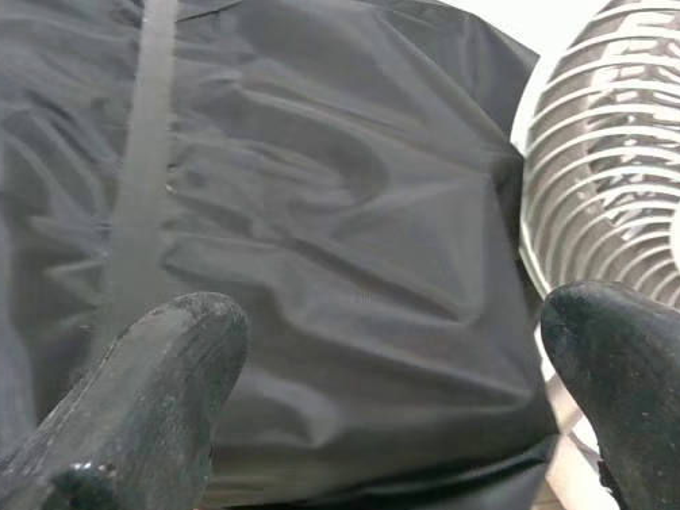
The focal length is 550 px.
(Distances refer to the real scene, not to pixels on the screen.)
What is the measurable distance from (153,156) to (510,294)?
0.144 meters

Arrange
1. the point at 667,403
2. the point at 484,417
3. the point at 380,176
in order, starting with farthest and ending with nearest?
the point at 380,176
the point at 484,417
the point at 667,403

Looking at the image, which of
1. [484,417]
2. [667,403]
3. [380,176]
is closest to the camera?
[667,403]

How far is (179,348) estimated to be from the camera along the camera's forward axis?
7.6 cm

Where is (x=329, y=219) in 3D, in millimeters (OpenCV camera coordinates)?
(-4, -13, 207)

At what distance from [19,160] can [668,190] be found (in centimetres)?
25.1

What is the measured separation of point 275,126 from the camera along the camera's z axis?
0.240m

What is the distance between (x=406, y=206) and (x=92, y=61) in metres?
0.153

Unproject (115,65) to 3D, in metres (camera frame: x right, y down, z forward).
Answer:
(-0.101, -0.085, 0.247)

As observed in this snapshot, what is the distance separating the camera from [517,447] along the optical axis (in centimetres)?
17.0

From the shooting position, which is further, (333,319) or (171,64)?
(171,64)

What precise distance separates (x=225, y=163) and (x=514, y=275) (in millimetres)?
120

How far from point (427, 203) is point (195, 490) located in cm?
16.2

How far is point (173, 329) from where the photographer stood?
3.13 inches

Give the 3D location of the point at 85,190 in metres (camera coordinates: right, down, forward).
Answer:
(-0.087, -0.022, 0.189)

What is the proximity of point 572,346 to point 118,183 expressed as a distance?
0.163 meters

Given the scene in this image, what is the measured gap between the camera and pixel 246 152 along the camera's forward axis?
226 millimetres

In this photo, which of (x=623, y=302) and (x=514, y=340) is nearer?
(x=623, y=302)

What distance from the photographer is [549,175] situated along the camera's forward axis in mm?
264

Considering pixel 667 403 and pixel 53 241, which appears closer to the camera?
pixel 667 403

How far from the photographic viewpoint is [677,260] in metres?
0.235

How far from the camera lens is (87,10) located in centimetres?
27.3

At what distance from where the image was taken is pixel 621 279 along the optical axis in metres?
0.260
